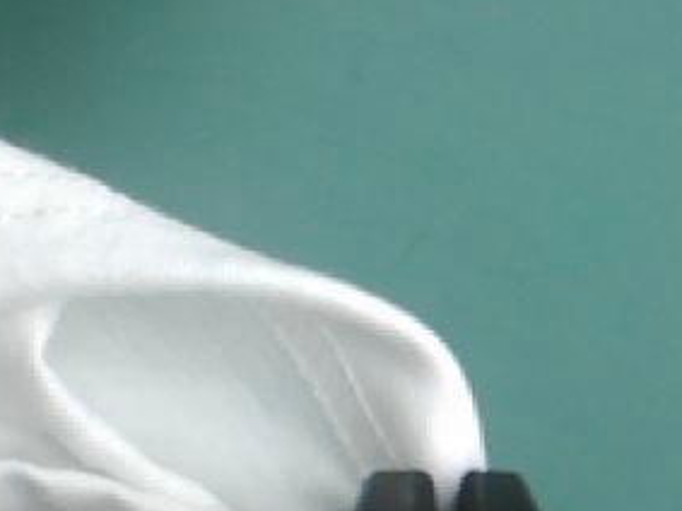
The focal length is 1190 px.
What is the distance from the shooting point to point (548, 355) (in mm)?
347

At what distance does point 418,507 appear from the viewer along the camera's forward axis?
0.354ft

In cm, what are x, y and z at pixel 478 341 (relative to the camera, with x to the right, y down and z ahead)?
(4.0, 2.5, 34.4)

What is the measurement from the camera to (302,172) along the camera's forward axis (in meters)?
0.348

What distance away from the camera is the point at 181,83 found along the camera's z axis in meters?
0.350

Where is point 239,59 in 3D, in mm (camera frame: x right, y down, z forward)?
(-30, -58, 354)

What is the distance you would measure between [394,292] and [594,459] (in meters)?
0.076

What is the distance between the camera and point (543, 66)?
0.368 m

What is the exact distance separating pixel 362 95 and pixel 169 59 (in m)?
0.057

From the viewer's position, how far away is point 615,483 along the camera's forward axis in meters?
0.341

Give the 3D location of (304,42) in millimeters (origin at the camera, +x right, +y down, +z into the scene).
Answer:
(-11, -64, 358)

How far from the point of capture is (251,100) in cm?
35.1

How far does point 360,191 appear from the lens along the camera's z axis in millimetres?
350

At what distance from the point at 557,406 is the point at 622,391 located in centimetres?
2.1

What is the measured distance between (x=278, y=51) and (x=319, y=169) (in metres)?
0.038

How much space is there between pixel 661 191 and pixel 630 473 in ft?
0.288

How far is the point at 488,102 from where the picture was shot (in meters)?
0.363
